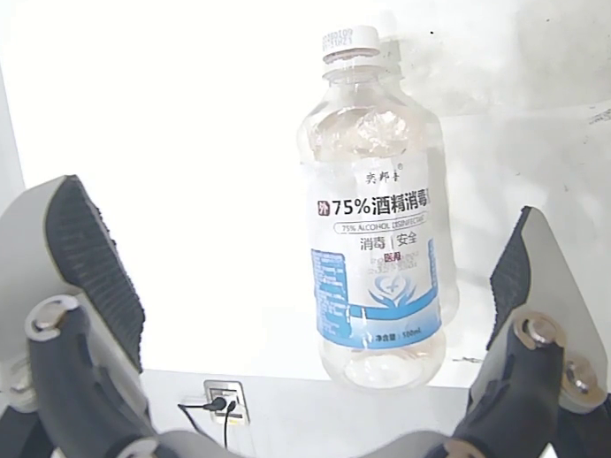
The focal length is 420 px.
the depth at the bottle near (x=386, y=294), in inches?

Around 7.6 inches.

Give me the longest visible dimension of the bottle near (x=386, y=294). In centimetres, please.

Estimated 17.4 centimetres.

